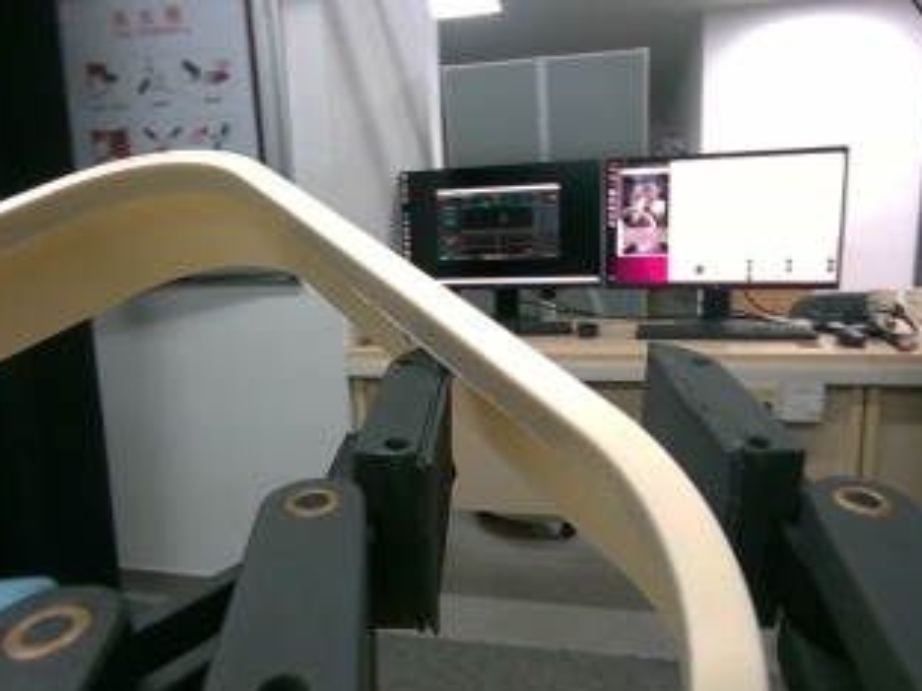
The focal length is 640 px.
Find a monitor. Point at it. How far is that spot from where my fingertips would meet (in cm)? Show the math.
Where the fingertips would meet: pixel (545, 391), depth: about 11.2 cm
Monitor: pixel (725, 219), depth: about 166.3 cm
Ahead = object depth - fingertip depth = 166.3 - 11.2 = 155.1 cm
Right of the fingertips: about 59.0 cm
Down from the fingertips: about -35.5 cm
Total distance = sqrt(ahead^2 + right^2 + down^2) = sqrt(155.1^2 + 59.0^2 + (-35.5)^2) = 169.7 cm
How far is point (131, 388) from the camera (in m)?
1.73
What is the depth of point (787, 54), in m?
3.64
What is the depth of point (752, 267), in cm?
166.6
